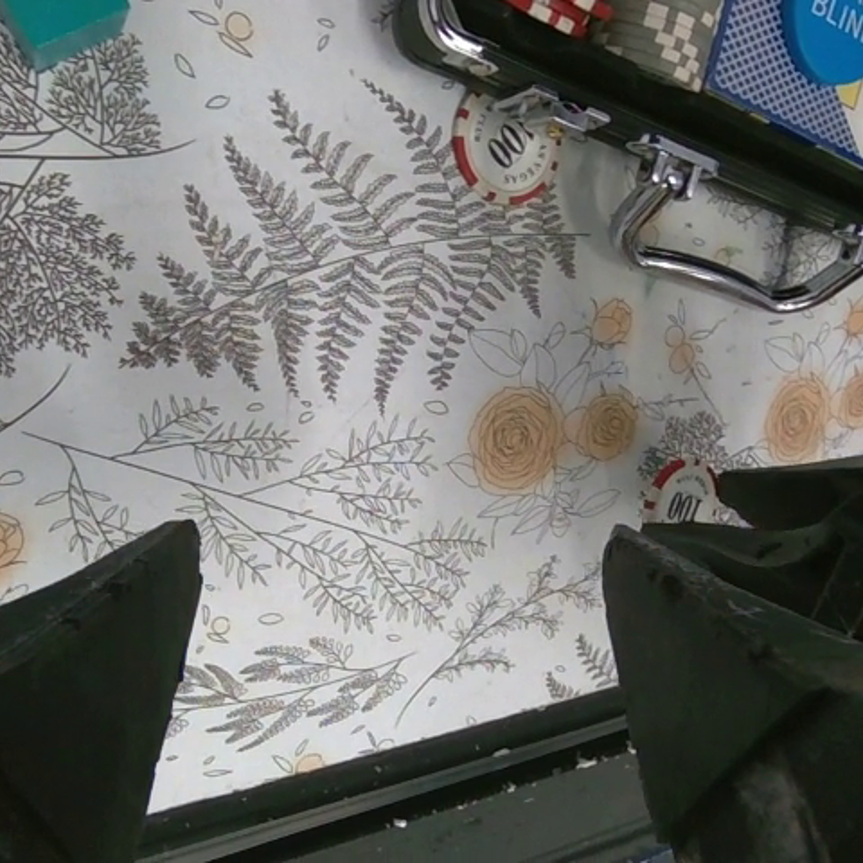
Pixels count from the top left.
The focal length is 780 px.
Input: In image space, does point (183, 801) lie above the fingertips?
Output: no
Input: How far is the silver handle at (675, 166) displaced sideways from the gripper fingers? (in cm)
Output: 8.8 centimetres right
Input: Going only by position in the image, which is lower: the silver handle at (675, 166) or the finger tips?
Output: the finger tips
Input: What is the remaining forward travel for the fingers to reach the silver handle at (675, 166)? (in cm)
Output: approx. 14.4 centimetres
